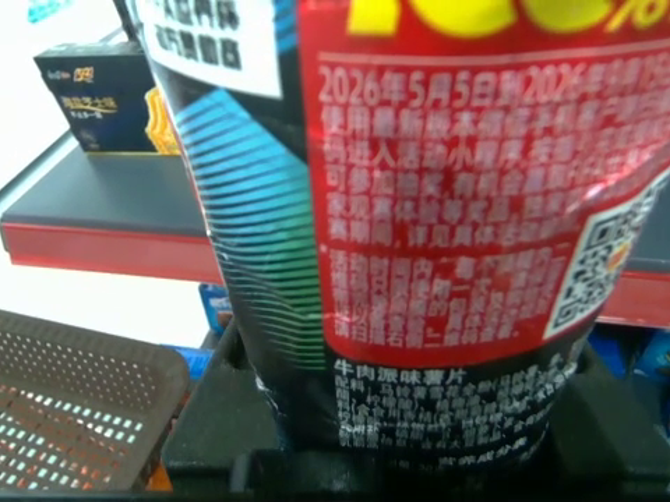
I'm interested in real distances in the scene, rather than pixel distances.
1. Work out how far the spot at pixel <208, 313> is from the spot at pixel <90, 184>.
approx. 0.345 metres
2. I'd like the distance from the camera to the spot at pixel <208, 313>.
approx. 0.730 metres
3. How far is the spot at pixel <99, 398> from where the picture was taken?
approx. 0.359 metres
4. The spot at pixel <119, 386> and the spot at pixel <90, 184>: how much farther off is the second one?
approx. 0.075 metres
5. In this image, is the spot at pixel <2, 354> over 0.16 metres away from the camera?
yes
